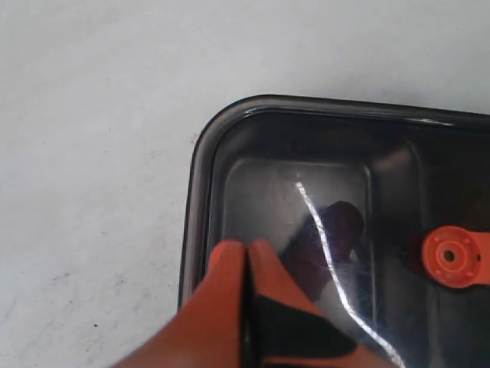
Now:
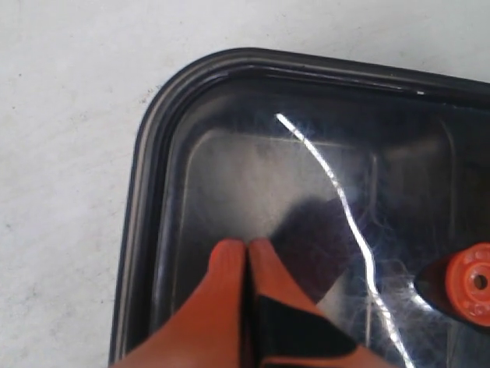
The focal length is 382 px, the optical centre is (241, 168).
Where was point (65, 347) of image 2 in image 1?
[143, 320]
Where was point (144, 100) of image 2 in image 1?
[192, 141]
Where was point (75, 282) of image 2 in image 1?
[149, 272]
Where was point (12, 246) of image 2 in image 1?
[107, 247]
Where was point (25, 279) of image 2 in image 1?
[115, 270]
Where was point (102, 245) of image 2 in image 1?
[167, 244]
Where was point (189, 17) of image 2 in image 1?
[221, 82]
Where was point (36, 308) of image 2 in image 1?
[123, 291]
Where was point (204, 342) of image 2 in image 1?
on the gripper
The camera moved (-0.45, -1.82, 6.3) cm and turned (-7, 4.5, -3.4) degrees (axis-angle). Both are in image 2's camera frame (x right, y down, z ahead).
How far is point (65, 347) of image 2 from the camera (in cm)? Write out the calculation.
Same point in image 1: (143, 320)
Lens distortion: small
With the camera's turn undone = (143, 320) rotated by (7, -4.5, 3.4) degrees = (107, 264)
Parallax in y = 264 - 347 = -83 px
Pixels from centre = 264 - 168 = 96 px
Depth = (focal length × move down - pixels from centre × move ahead) / parallax = (382 × (-1.82) - 96 × 6.3) / (-83) = (-695.24 - 604.8) / (-83) = -1300.04 / (-83) = 15.7 cm
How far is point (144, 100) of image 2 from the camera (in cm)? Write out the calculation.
Same point in image 1: (192, 141)
Lens distortion: small
With the camera's turn undone = (192, 141) rotated by (7, -4.5, 3.4) degrees = (163, 89)
Parallax in x = 163 - 144 = 19 px
Pixels from centre = 163 - 241 = -78 px
Depth = (focal length × move right - pixels from centre × move ahead) / parallax = (382 × (-0.45) - (-78) × 6.3) / 19 = (-171.9 - (-491.4)) / 19 = 319.5 / 19 = 16.8 cm
